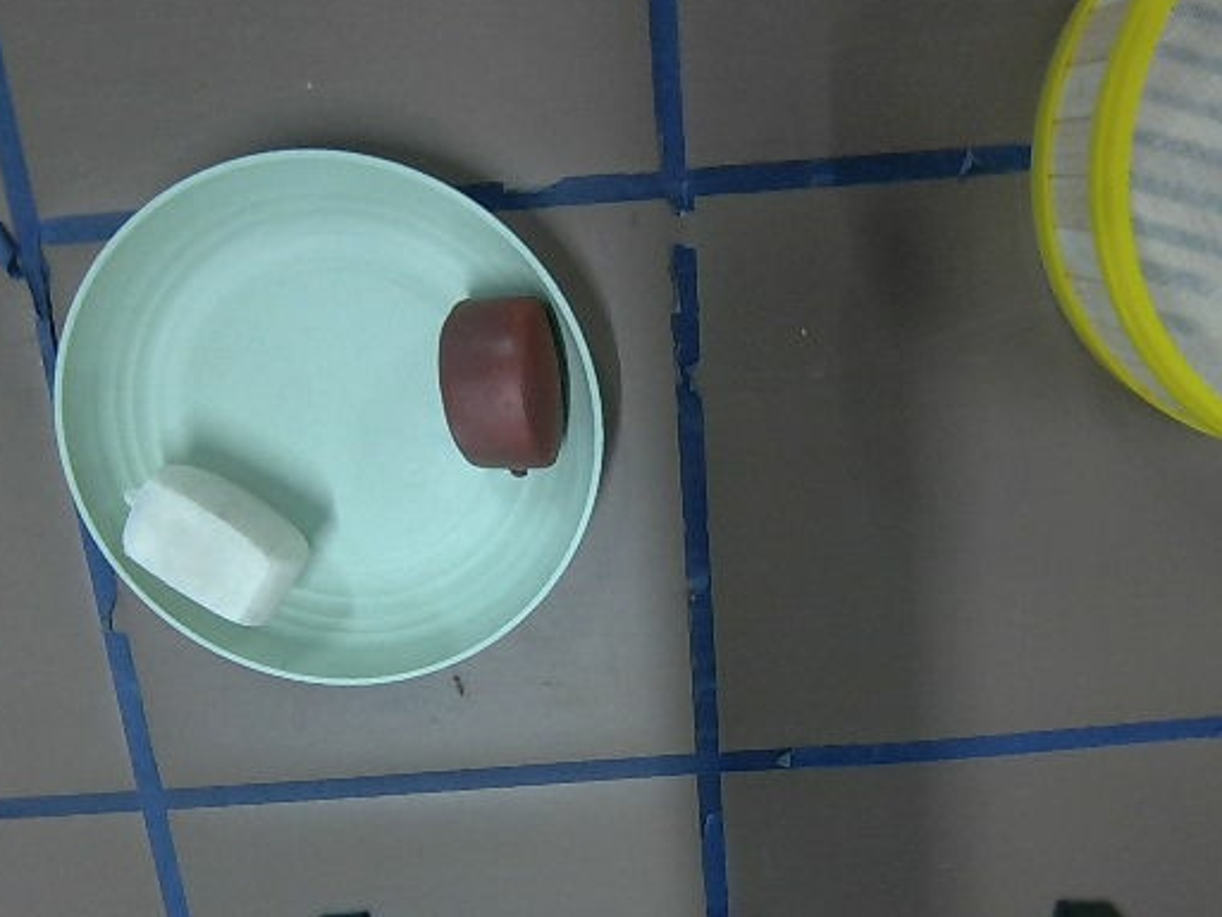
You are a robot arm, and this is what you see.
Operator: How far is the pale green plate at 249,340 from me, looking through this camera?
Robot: The depth is 0.41 m.
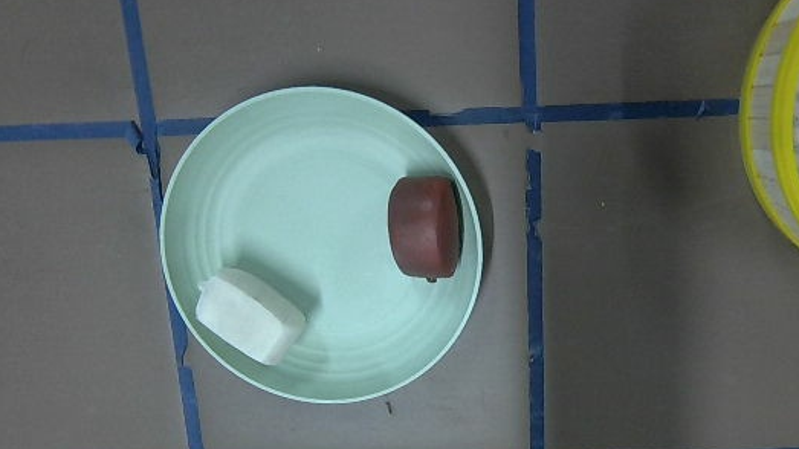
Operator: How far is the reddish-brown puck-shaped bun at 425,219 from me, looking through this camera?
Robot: The depth is 0.41 m.
